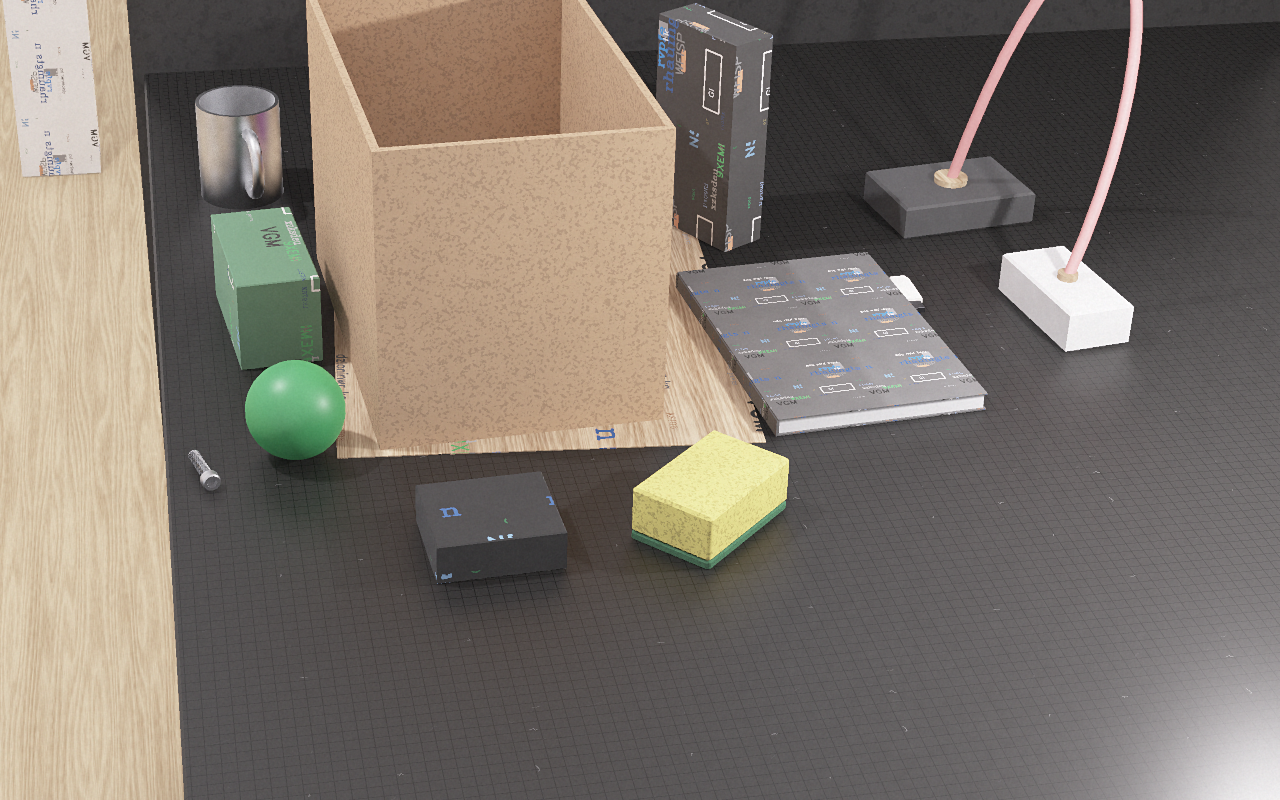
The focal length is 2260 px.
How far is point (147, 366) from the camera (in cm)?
329.5
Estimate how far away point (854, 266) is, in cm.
176.9
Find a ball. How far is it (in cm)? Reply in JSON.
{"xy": [295, 410], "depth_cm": 147.6}
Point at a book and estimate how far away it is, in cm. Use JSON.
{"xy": [827, 343], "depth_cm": 165.8}
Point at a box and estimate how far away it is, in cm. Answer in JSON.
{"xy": [267, 287], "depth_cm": 159.6}
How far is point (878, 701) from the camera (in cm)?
131.0
